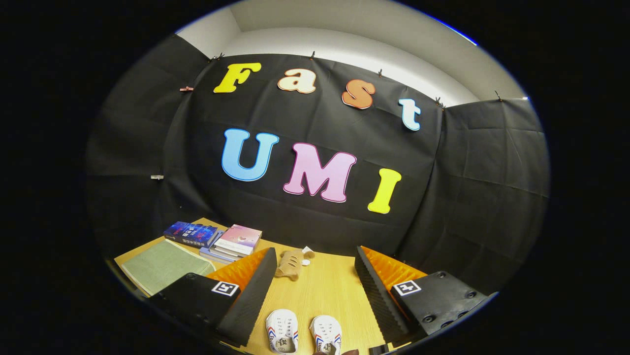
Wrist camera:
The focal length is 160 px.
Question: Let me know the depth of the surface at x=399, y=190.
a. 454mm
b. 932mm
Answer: b

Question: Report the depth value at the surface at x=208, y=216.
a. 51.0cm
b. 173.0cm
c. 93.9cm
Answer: c

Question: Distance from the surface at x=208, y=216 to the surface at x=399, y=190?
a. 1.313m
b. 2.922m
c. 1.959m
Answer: a

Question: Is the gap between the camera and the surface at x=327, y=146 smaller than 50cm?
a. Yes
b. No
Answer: b

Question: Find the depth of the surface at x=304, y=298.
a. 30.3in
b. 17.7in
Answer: b

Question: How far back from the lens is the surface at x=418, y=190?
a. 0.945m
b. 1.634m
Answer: a

